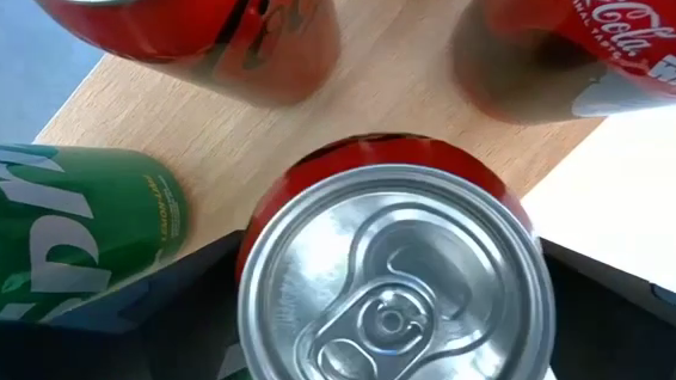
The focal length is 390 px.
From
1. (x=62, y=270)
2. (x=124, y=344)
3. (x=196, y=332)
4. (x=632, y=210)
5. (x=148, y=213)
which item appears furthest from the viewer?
(x=632, y=210)

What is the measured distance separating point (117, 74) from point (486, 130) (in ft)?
0.596

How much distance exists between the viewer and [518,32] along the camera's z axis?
101 millimetres

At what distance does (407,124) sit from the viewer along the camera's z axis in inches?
7.19

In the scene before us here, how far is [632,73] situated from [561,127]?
11.1cm

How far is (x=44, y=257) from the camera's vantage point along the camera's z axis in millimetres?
101

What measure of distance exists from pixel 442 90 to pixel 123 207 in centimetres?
14.3

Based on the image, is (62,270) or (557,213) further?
(557,213)

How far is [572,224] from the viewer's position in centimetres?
22.2

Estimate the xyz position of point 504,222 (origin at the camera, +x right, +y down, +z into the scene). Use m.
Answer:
(0.031, 0.006, 0.073)

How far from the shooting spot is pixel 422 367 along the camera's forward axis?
7.4 cm

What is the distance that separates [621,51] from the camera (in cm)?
7.4

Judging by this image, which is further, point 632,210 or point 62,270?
point 632,210

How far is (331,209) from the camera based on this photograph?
75 millimetres

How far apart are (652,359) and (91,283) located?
14.2 centimetres

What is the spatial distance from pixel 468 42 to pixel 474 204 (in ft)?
0.327

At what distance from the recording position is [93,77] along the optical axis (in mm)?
189

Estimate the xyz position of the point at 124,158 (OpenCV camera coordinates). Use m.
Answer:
(-0.091, -0.014, 0.164)

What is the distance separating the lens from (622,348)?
6.7cm

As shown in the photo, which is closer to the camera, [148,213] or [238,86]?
[238,86]

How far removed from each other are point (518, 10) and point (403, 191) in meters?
0.061

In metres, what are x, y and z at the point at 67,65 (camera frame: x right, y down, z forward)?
(-0.865, -0.399, 1.208)

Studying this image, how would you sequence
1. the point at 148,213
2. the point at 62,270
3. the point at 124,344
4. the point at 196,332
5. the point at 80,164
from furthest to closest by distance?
1. the point at 148,213
2. the point at 80,164
3. the point at 62,270
4. the point at 196,332
5. the point at 124,344
